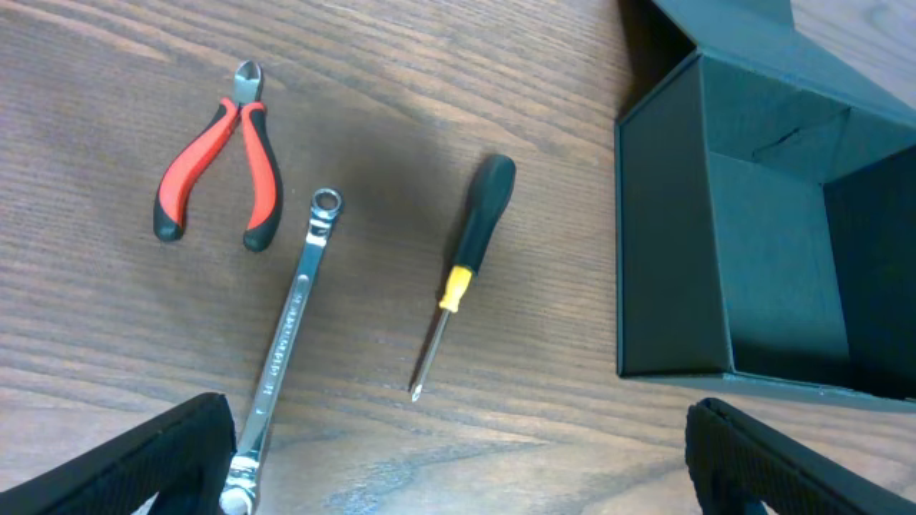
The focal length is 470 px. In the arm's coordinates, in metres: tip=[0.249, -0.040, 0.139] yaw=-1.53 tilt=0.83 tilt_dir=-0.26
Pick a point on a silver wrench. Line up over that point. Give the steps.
Silver wrench: at (286, 336)
Where the gripper would land: (365, 416)
Error right in the picture ≈ -0.042 m
Error up in the picture ≈ 0.036 m
Picture right, in the arm's axes = (cos(yaw), sin(yaw)) = (cos(-1.53), sin(-1.53)) = (0.041, -0.999)
Picture up, in the arm's axes = (-sin(yaw), cos(yaw)) = (0.999, 0.041)
Move = error right × picture right + error up × picture up = -0.042 × (0.041, -0.999) + 0.036 × (0.999, 0.041) = (0.034, 0.043) m
New position = tip + move = (0.249, -0.040) + (0.034, 0.043) = (0.283, 0.003) m
Length of the move = √(0.034² + 0.043²) = 0.055 m
Lined up before the move (within 0.02 m)? 0.055 ≥ 0.02, so no
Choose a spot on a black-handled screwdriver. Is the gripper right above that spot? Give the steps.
Black-handled screwdriver: at (457, 286)
Where the gripper would land: (365, 416)
Error right in the picture ≈ 0.042 m
Error up in the picture ≈ 0.066 m
Picture right, in the arm's axes = (cos(yaw), sin(yaw)) = (cos(-1.53), sin(-1.53)) = (0.041, -0.999)
Picture up, in the arm's axes = (-sin(yaw), cos(yaw)) = (0.999, 0.041)
Move = error right × picture right + error up × picture up = 0.042 × (0.041, -0.999) + 0.066 × (0.999, 0.041) = (0.068, -0.039) m
New position = tip + move = (0.249, -0.040) + (0.068, -0.039) = (0.317, -0.079) m
Length of the move = √(0.068² + (-0.039)²) = 0.078 m
Lined up (within 0.02 m)? 0.078 ≥ 0.02, so no
